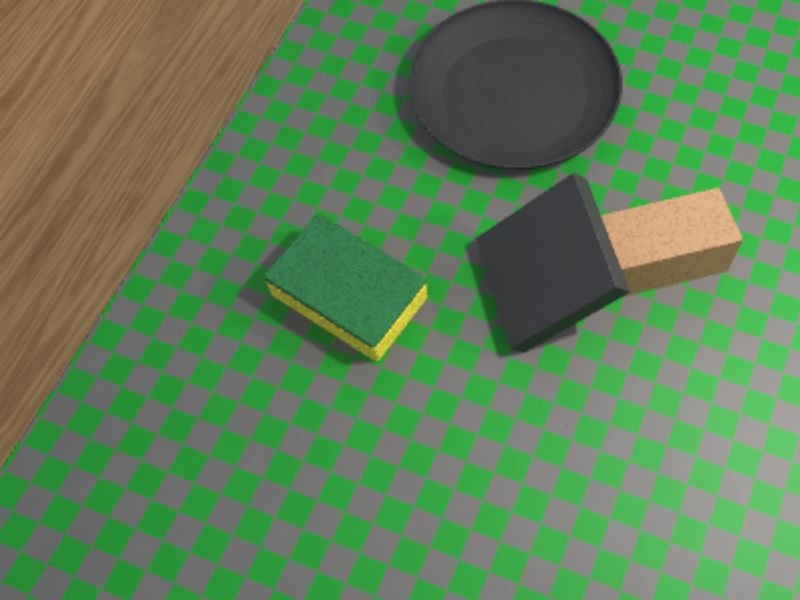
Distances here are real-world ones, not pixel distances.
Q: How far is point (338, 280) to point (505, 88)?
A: 8.4 inches
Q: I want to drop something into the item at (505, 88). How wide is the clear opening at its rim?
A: 6.2 inches
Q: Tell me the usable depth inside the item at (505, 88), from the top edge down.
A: 0.6 inches
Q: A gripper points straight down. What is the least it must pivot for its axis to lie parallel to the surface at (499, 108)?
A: 90°
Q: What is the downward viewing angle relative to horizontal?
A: 64°
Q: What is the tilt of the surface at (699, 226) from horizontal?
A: 0°
